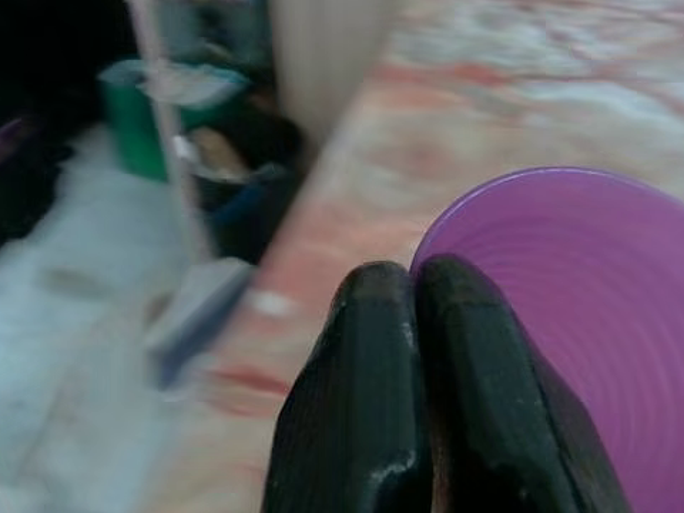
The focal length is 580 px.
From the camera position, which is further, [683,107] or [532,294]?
[683,107]

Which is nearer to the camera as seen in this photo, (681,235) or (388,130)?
(681,235)

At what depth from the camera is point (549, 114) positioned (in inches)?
17.22

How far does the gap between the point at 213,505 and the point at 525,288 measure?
15.0cm

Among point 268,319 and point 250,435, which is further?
point 268,319

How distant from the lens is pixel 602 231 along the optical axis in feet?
0.420

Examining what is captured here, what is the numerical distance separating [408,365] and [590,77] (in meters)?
0.501

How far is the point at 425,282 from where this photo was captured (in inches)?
3.51

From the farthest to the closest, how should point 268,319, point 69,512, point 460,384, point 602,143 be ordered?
point 69,512 → point 602,143 → point 268,319 → point 460,384

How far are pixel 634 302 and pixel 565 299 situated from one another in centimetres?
1.5

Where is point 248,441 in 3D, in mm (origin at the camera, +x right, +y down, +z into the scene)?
(-37, 74, 238)

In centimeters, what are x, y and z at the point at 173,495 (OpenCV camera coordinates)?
(-6.3, 8.9, 22.2)

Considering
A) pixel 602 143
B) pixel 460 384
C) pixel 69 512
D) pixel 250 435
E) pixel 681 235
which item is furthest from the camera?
pixel 69 512

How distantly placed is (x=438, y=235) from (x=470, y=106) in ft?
1.165

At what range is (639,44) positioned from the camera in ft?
1.807

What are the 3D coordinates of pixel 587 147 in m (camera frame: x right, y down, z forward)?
(0.173, -0.077, 0.400)

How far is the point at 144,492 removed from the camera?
22.4cm

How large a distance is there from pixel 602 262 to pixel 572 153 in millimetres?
294

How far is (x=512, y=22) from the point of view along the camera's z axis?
0.603 m

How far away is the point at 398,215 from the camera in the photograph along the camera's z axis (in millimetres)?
345

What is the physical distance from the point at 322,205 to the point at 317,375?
0.286 meters

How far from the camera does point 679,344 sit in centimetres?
12.1

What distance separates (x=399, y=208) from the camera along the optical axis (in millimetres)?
350
